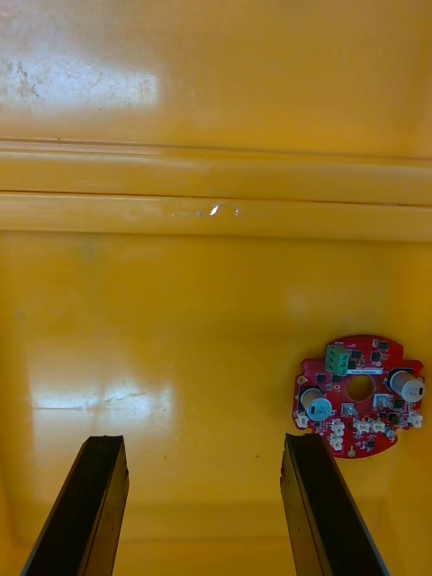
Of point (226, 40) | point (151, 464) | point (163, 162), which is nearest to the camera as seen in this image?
point (163, 162)

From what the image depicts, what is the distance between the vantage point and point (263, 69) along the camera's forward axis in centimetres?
18.4

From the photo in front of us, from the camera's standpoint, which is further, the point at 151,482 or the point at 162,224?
the point at 151,482

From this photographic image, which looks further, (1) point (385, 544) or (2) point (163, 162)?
(1) point (385, 544)

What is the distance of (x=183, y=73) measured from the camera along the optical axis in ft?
0.598

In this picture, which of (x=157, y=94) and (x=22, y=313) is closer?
(x=157, y=94)

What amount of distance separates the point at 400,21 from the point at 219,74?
96 mm

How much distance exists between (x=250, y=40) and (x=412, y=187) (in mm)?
111

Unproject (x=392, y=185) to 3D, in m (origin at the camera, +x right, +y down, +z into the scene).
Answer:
(0.075, -0.038, 0.141)

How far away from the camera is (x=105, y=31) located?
17.5 centimetres

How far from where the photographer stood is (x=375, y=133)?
196 mm

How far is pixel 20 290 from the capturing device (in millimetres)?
215

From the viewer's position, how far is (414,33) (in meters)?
0.182

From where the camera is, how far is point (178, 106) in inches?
7.38

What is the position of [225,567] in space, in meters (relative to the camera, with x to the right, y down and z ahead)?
(0.015, 0.232, 0.281)

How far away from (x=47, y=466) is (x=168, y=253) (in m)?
0.188

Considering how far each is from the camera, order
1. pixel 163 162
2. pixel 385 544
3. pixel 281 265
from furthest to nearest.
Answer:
pixel 385 544, pixel 281 265, pixel 163 162

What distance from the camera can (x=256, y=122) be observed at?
0.629 feet

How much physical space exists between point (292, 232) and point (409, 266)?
0.122 metres

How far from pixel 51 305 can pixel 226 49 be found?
176 millimetres

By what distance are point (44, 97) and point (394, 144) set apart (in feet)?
0.632

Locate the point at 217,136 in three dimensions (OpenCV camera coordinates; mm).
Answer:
(5, -78, 193)

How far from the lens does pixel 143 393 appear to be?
0.797 feet
